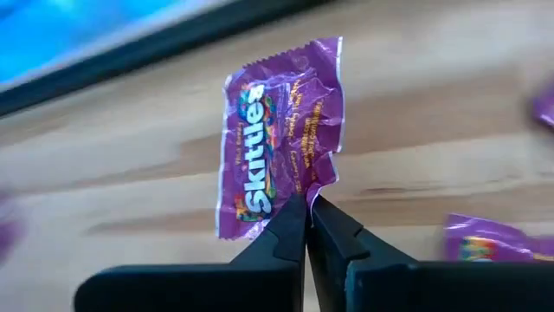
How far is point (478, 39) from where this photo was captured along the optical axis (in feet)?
0.491

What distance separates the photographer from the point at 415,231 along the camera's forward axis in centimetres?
15.7

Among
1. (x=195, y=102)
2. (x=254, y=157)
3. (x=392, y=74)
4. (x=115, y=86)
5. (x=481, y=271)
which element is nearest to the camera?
(x=481, y=271)

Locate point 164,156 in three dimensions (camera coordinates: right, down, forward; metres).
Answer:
(-0.097, -0.001, 0.232)

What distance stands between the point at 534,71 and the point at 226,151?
157mm

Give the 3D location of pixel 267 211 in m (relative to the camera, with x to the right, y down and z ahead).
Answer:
(-0.006, 0.022, 0.112)

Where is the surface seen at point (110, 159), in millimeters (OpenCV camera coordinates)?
(-159, 1, 258)

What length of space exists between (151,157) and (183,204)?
5.3 centimetres

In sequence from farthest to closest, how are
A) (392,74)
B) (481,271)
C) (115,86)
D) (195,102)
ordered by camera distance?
(115,86) → (195,102) → (392,74) → (481,271)

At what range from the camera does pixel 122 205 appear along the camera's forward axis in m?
0.249

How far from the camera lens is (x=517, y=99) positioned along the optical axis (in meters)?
0.142

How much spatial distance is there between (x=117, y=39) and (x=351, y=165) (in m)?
0.226

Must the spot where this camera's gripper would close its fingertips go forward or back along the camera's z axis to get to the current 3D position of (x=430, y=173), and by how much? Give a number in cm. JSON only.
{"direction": "forward", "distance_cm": 4.6}

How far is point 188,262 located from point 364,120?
16.7 centimetres

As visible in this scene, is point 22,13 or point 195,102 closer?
point 195,102

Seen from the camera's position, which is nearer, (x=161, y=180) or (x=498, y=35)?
(x=498, y=35)

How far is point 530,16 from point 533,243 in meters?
0.113

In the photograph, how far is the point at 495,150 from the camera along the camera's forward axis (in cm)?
14.4

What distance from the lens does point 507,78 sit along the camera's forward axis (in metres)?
0.144

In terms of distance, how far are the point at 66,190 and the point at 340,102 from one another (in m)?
0.303

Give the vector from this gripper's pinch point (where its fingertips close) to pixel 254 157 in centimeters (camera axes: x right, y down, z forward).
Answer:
(-2.3, -1.9, 0.9)

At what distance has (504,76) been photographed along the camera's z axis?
0.473 feet

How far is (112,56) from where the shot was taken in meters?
0.247

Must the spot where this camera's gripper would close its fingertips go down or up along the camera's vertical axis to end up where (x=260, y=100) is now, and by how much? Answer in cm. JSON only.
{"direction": "up", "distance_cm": 4.3}

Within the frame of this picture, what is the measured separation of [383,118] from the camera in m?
0.166

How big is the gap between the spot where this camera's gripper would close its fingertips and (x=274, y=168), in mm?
20

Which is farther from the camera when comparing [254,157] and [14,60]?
[14,60]
